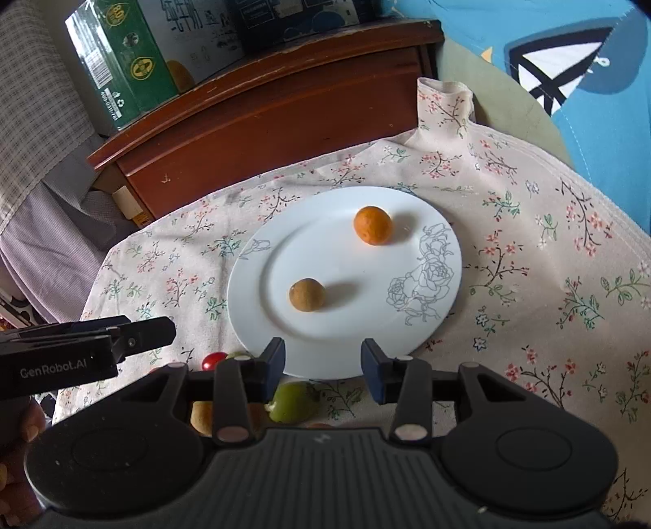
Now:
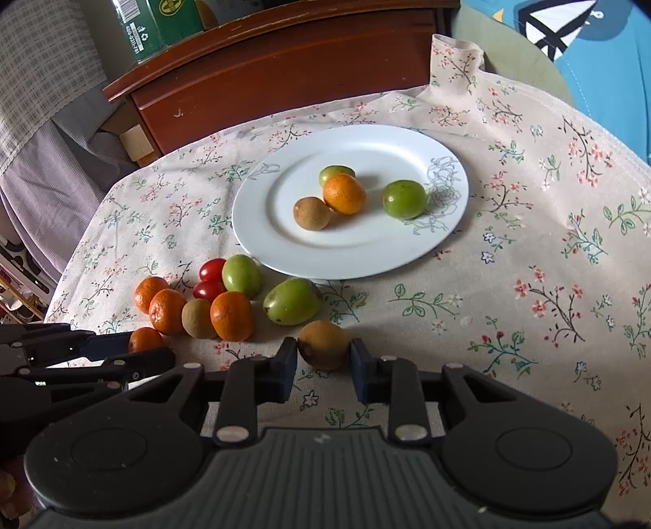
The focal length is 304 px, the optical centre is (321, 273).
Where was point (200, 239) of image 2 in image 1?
[199, 324]
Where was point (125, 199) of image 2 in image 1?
[122, 267]
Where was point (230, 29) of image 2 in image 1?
[206, 91]
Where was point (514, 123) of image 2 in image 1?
[508, 175]
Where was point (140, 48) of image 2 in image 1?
[118, 114]
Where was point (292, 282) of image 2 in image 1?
[289, 387]
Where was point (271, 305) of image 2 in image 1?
[271, 409]
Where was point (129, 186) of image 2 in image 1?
[126, 252]
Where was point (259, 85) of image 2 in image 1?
[243, 146]
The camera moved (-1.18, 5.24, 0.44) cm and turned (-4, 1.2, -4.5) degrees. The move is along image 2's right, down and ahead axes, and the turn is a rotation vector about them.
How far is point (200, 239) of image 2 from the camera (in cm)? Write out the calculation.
In image 1: (199, 324)
Lens distortion: too large to triangulate
Depth by eye ≈ 26.7 cm
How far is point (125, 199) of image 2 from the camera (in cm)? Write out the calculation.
In image 1: (122, 267)
Lens distortion: too large to triangulate
Depth by eye ≈ 38.0 cm
